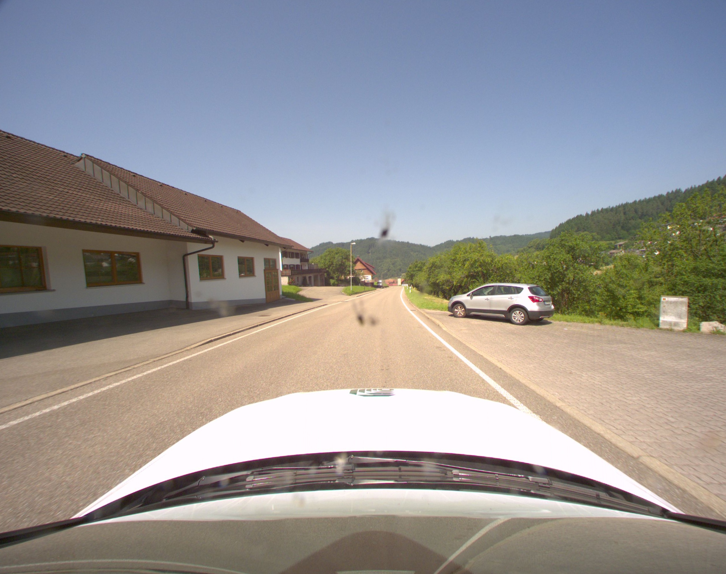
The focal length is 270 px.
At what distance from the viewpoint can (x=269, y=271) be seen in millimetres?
24082

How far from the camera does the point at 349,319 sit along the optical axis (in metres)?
12.5

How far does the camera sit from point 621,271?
16.4m

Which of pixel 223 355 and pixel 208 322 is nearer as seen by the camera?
pixel 223 355

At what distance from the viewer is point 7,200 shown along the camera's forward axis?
7.27 m

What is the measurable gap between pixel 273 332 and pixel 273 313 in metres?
6.62

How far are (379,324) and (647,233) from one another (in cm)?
2754

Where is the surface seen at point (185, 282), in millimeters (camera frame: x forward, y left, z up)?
(14436, 9687, 147)

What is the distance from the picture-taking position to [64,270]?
9993 mm

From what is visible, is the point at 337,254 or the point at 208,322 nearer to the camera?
the point at 208,322

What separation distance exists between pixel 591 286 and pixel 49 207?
1003 inches

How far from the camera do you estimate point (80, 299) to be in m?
10.5

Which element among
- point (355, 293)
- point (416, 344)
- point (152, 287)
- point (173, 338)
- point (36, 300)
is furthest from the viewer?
point (355, 293)

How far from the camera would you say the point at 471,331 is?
29.5ft

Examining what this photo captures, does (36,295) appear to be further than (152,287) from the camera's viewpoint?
No

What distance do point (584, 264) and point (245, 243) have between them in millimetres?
22565

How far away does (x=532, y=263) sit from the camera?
2326cm

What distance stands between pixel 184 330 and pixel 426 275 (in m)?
30.9

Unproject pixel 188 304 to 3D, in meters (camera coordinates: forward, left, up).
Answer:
(14.60, 9.66, -0.99)

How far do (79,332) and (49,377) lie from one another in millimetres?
4911

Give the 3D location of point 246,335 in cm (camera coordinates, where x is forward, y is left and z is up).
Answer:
(890, 398, -162)

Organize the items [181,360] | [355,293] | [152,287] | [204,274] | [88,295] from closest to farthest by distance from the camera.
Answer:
[181,360]
[88,295]
[152,287]
[204,274]
[355,293]

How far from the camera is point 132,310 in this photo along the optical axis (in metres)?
12.6
